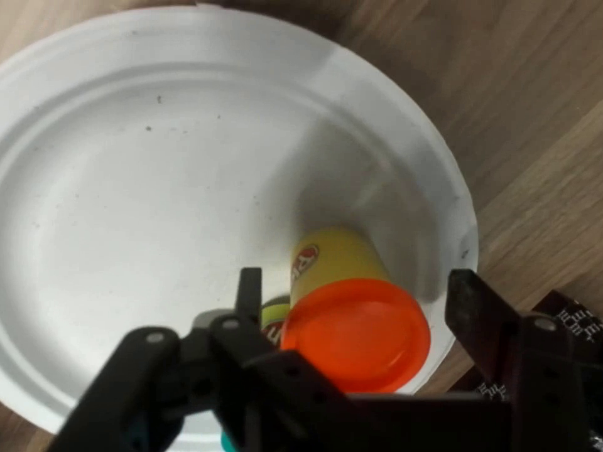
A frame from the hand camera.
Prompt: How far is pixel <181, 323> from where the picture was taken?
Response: 21.1 cm

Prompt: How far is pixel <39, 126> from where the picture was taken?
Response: 14.9 cm

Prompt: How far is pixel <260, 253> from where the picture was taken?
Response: 19.8 cm

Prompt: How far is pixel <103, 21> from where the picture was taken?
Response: 13.3 cm

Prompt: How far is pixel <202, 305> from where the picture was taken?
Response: 20.8 cm

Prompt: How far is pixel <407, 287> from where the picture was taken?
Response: 20.2 cm

